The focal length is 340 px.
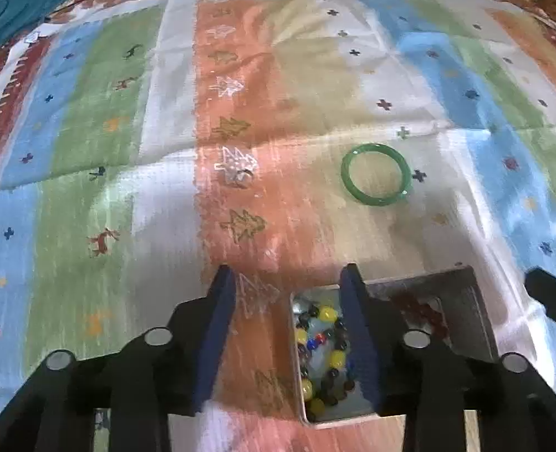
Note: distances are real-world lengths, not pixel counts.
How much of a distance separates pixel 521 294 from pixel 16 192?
558mm

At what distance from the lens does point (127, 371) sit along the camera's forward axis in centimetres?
6.9

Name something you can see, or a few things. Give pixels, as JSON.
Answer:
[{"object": "small silvery ring", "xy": [240, 176]}]

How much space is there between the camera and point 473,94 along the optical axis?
0.39 meters

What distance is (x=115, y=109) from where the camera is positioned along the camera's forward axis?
0.38m

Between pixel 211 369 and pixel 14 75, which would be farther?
pixel 14 75

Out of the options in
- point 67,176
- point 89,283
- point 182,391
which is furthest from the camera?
point 67,176

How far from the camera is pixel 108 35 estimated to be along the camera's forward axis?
1.515ft

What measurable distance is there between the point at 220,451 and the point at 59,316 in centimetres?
18.0

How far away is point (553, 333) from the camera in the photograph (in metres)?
0.25

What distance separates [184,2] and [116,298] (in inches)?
20.48

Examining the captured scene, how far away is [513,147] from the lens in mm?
356

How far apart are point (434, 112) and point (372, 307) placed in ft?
1.22

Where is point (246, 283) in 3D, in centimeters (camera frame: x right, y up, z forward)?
(-2.6, -4.8, 28.1)

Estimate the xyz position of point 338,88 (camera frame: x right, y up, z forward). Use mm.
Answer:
(76, 171, 397)

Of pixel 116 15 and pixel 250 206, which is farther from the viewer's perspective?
pixel 116 15

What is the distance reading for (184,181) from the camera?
12.83 inches

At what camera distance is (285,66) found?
41.9cm
